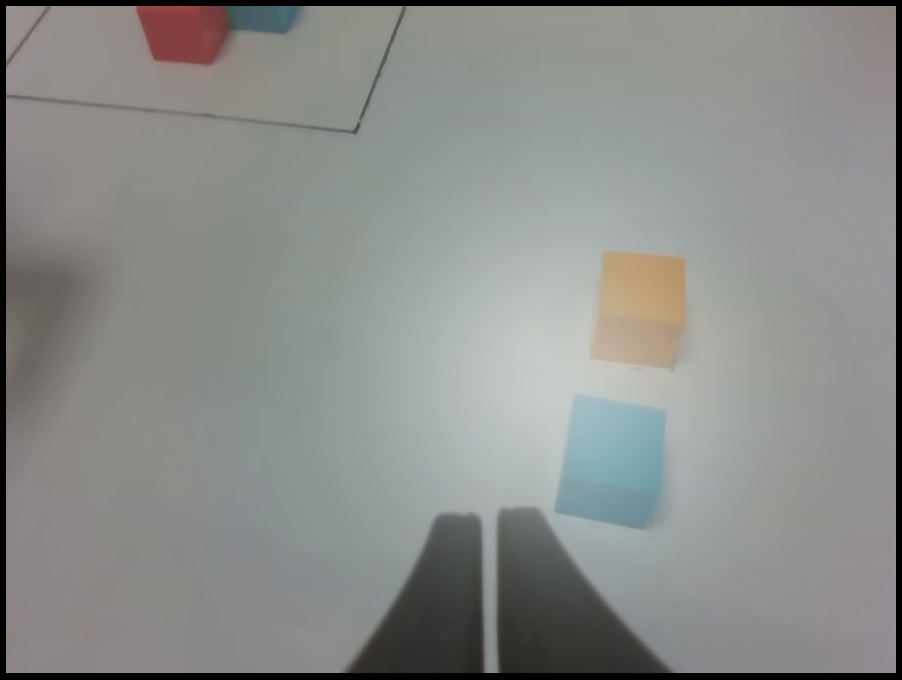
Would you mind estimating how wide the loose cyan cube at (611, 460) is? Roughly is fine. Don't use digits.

Forty-one millimetres.

